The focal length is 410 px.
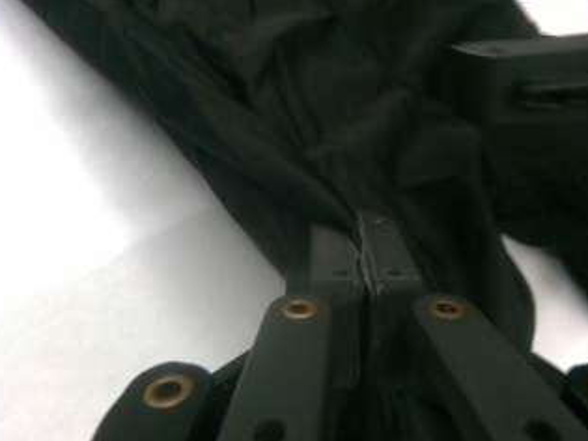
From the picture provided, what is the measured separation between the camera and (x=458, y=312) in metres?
0.07

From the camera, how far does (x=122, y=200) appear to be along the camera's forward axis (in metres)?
0.14

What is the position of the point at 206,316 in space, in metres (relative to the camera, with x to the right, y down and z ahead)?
(-0.028, 0.031, 0.132)

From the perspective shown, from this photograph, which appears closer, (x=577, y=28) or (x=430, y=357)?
(x=430, y=357)

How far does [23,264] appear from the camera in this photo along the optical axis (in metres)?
0.12

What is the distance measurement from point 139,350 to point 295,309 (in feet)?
0.23

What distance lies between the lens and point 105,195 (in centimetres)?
14.0

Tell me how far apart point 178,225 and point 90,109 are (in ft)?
0.18

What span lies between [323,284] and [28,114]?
127mm

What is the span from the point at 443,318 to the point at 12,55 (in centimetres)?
17.4

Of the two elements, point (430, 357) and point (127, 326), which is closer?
point (430, 357)

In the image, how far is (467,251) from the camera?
0.17 meters

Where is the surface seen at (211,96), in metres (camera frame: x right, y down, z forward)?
(-0.028, -0.042, 0.138)

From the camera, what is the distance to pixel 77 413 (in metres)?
0.11

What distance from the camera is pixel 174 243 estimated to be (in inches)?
5.49

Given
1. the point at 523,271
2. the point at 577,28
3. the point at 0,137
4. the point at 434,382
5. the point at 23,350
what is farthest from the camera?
the point at 577,28

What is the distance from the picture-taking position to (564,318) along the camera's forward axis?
0.600 ft
